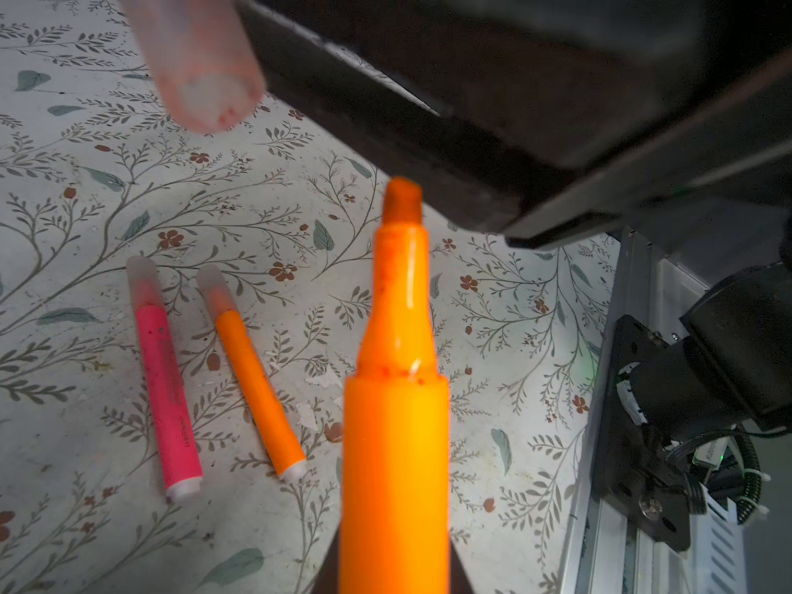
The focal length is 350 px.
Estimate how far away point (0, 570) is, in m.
0.134
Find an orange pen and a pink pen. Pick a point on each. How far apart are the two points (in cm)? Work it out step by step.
Orange pen: pixel (282, 444), depth ≈ 18.1 cm
Pink pen: pixel (170, 416), depth ≈ 17.0 cm
Offset in the image plane ≈ 5.3 cm
Depth offset = 18.1 - 17.0 = 1.1 cm
Total distance = √(offset in the image plane² + depth offset²) = √(5.3² + 1.1²) = 5.4 cm
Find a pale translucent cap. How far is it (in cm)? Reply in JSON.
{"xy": [142, 275], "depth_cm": 20.7}
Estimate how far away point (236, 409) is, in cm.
19.5
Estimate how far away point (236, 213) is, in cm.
27.3
